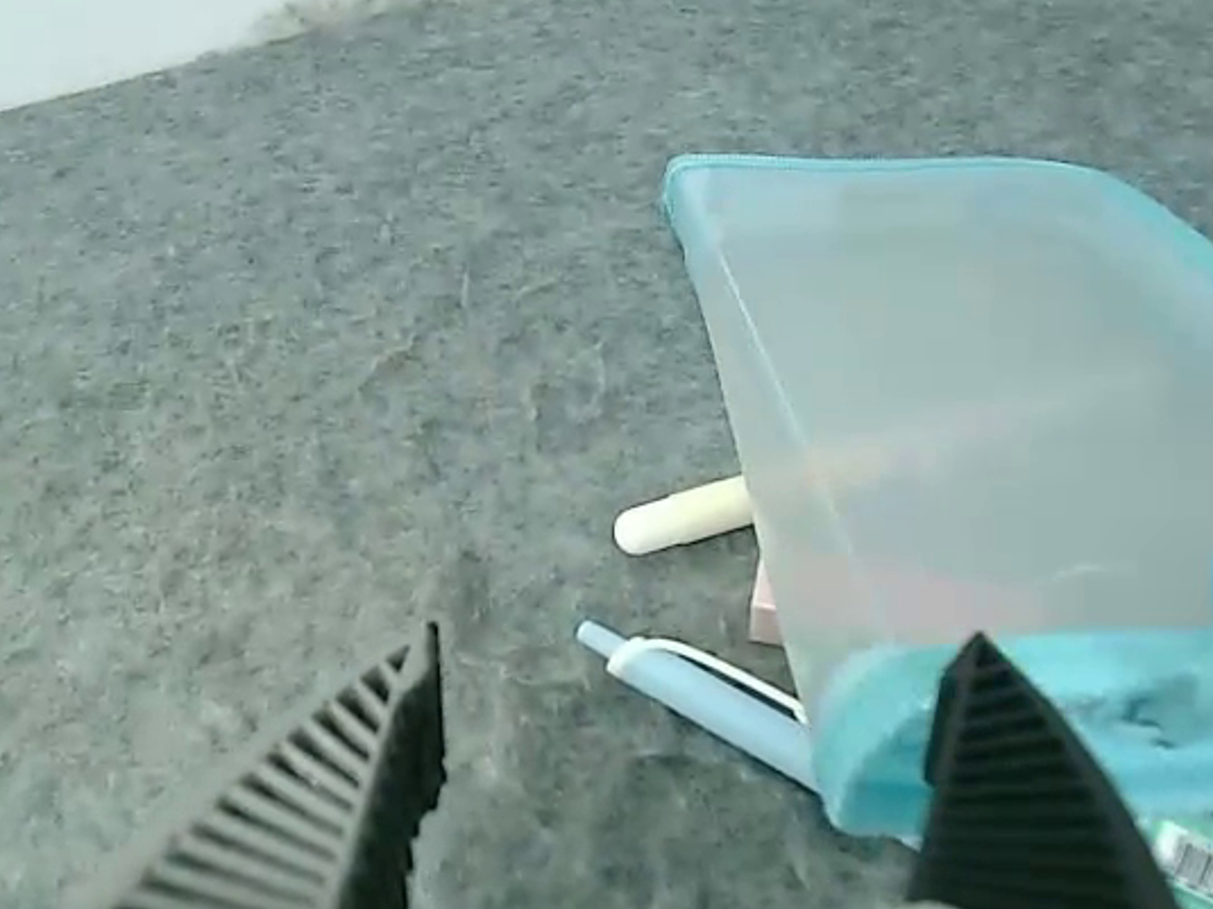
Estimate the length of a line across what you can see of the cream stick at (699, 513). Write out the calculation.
True size ≈ 3.1 cm
Edge pixels: (616, 537), (749, 499)
Size in the image = √((749 - 616)² + (537 - 499)²) = 138 px
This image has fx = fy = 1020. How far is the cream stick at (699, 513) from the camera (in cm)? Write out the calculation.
Depth = focal length × true size / size in the image = 1020 × 3.1 / 138 = 22.9 cm
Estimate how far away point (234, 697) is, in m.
0.221
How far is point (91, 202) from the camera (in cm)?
32.9
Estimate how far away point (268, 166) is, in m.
0.330
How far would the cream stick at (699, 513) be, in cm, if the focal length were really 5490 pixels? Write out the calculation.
Depth = focal length × true size / size in the image = 5490 × 3.1 / 138 = 123.3 cm
